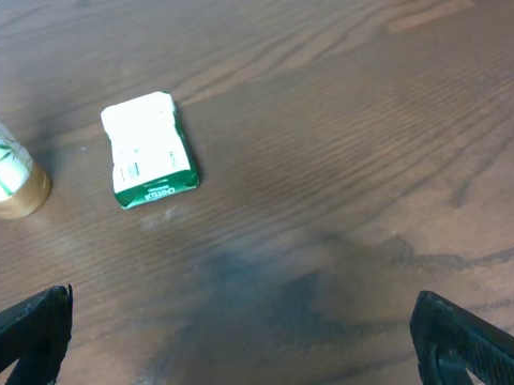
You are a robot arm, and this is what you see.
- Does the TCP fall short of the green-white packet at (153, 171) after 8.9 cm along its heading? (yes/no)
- Yes
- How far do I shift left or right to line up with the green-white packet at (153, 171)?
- 5.9 cm left
